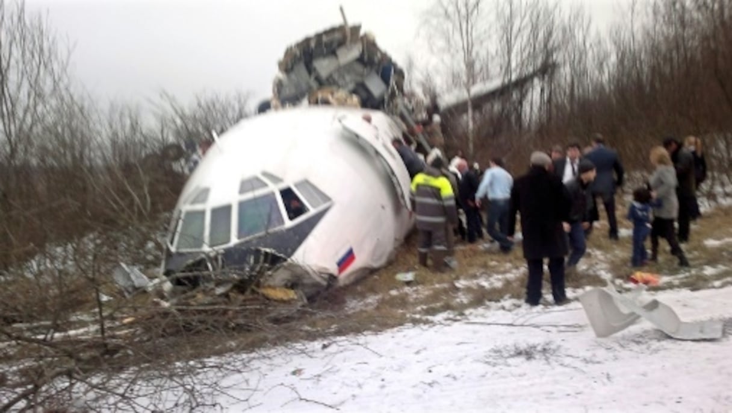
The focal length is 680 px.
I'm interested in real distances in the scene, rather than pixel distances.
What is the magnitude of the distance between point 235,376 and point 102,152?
45.0 feet

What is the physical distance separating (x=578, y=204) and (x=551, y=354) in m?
3.16

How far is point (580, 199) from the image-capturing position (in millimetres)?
8352

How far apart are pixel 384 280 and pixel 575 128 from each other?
13679 millimetres

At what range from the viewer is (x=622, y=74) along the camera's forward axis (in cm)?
2211

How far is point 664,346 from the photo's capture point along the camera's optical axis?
17.6 ft

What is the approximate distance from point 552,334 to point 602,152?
501 centimetres

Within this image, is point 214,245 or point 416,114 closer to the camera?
point 214,245

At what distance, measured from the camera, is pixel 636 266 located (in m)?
8.52

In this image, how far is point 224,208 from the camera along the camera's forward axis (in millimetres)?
9078

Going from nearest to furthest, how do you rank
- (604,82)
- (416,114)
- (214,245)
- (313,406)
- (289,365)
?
(313,406) < (289,365) < (214,245) < (416,114) < (604,82)

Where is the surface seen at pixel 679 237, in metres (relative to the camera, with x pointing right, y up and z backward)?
(4.45, -0.44, -9.70)

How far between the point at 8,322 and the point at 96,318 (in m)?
0.68

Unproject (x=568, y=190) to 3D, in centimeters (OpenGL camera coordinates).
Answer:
(222, 17, -749)

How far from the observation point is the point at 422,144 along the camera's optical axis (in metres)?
14.3

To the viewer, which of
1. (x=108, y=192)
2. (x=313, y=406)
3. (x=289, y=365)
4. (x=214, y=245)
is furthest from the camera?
(x=108, y=192)

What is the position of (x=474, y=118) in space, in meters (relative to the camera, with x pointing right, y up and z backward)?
(3.47, 2.82, -21.92)

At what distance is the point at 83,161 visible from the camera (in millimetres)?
17047

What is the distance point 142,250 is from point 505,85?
15.7 m

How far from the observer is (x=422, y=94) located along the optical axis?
71.9 feet

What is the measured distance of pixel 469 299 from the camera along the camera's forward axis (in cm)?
814

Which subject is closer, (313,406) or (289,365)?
(313,406)
